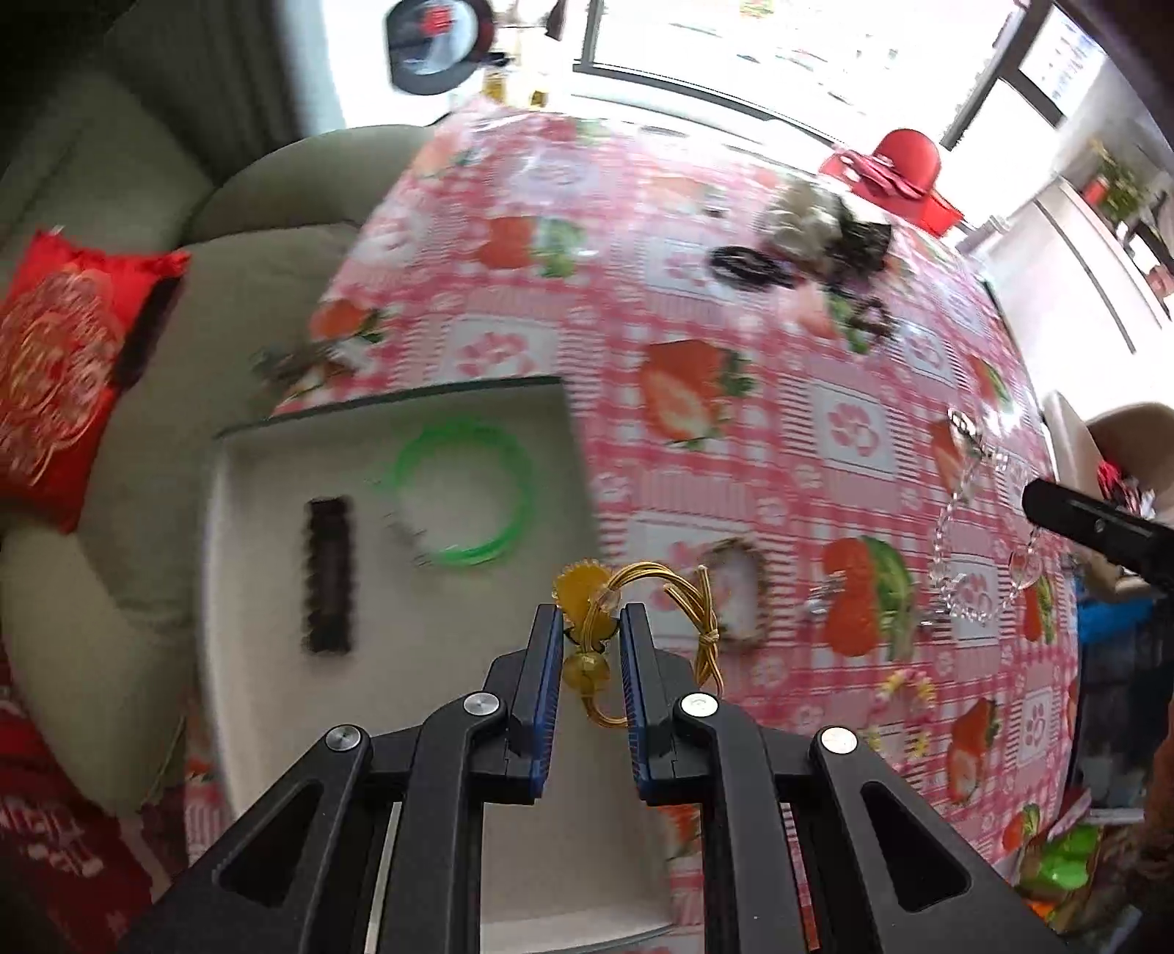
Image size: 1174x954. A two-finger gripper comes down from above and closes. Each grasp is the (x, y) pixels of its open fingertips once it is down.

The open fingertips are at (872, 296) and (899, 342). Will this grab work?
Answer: No

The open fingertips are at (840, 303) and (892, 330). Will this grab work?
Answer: No

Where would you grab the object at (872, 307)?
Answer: [[857, 295], [886, 341]]

